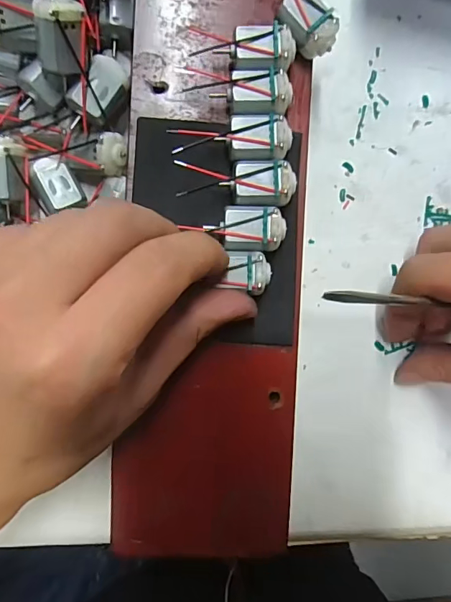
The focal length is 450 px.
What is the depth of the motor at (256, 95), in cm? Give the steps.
Endpoints: (227, 92), (293, 92)
Actual size ≈ 3.0 cm
Size in the image = 293 − 227 = 66 px
Depth = focal length × actual size ÷ size in the image = 450 × 3.0 ÷ 66 = 20.5 cm
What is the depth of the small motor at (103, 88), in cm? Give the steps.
Endpoints: (117, 60), (79, 113)
Actual size ≈ 2.9 cm
Size in the image = √((117 − 79)² + (113 − 60)²) = 65 px
Depth = focal length × actual size ÷ size in the image = 450 × 2.9 ÷ 65 = 20.1 cm
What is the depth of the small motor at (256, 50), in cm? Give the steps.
Endpoints: (213, 50), (296, 52)
Actual size ≈ 3.7 cm
Size in the image = √((296 − 213)² + (52 − 50)²) = 83 px
Depth = focal length × actual size ÷ size in the image = 450 × 3.7 ÷ 83 = 20.1 cm
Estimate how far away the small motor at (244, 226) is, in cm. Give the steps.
Endpoints: (203, 227), (286, 230)
Actual size ≈ 3.7 cm
Size in the image = √((286 − 203)² + (230 − 227)²) = 83 px
Depth = focal length × actual size ÷ size in the image = 450 × 3.7 ÷ 83 = 20.1 cm
